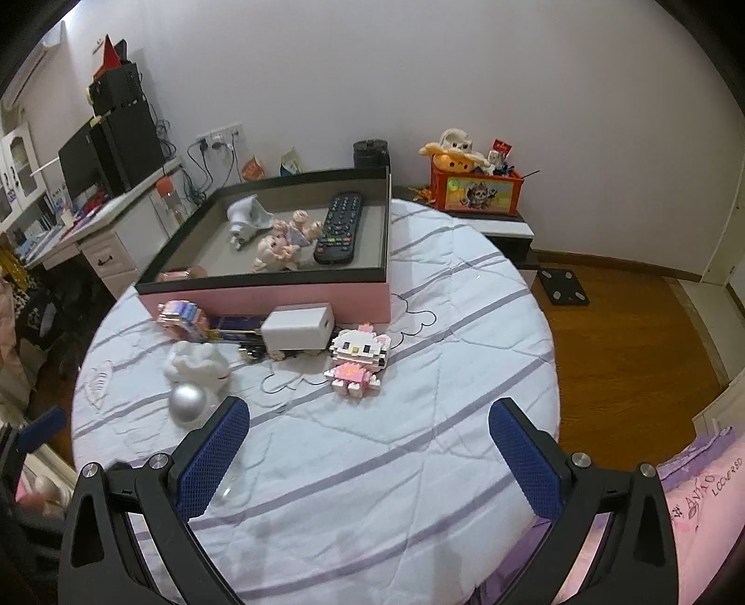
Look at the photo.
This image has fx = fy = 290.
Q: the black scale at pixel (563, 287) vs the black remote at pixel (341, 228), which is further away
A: The black scale
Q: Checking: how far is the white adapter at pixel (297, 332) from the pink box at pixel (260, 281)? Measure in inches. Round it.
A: Approximately 2 in
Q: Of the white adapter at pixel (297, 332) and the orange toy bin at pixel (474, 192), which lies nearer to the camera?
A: The white adapter
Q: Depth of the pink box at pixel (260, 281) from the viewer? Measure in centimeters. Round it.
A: Approximately 23 cm
